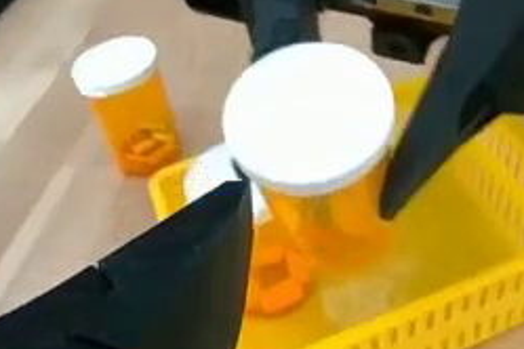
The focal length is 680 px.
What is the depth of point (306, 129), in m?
0.167
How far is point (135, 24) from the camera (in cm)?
52.3
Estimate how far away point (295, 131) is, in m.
0.167
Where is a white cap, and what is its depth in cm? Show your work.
Position in the image: (306, 120)
Endpoints: (224, 118), (394, 118)
Size in pixels = 394 - 224 = 170 px
Actual size: about 4.3 cm
Depth = focal length * actual size / size in pixels = 680 * 4.3 / 170 = 17.2 cm
